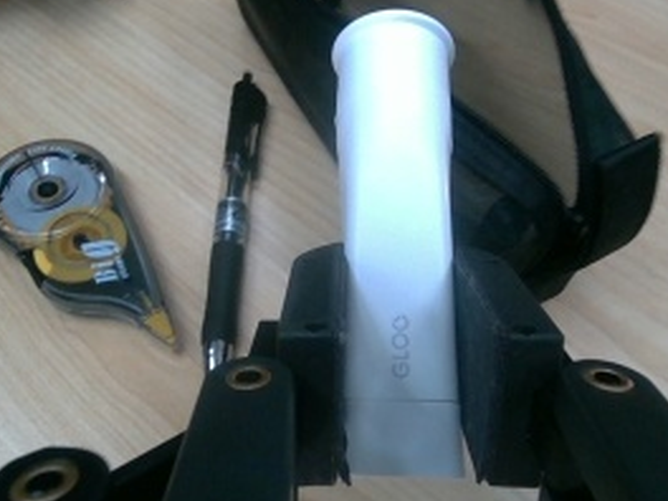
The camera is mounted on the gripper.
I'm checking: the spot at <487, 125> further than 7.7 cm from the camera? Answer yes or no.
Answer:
yes
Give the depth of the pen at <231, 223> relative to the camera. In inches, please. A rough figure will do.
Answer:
8 in
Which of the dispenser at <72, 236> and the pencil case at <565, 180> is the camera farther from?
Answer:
the dispenser
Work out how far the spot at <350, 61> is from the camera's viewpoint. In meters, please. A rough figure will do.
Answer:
0.13 m
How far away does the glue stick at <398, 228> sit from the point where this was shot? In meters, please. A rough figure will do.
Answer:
0.10 m
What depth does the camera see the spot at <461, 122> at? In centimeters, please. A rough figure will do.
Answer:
15 cm
